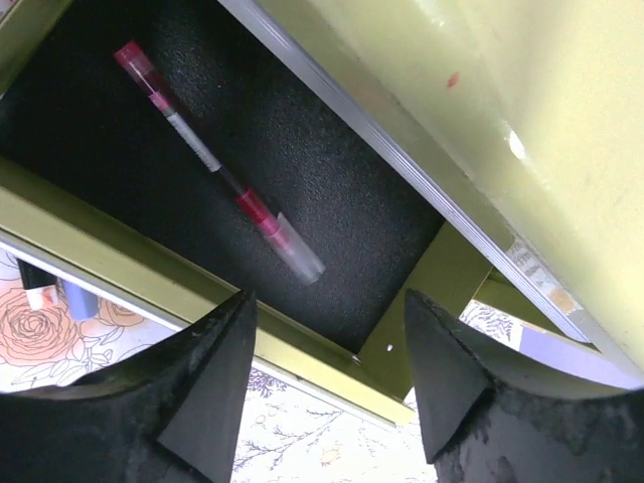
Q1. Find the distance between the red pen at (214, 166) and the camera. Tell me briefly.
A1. Approximately 213 millimetres.

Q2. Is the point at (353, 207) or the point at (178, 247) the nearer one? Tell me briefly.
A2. The point at (178, 247).

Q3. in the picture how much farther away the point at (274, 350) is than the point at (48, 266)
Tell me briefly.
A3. Depth difference is 44 millimetres.

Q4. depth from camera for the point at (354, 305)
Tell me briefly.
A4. 274 millimetres.

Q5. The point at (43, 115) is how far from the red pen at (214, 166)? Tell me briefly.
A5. 72 millimetres

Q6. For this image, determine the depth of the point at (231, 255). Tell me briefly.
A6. Close to 230 millimetres.

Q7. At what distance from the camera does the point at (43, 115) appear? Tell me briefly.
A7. Roughly 178 millimetres.

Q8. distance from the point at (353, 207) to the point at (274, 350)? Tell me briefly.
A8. I'd say 103 millimetres.

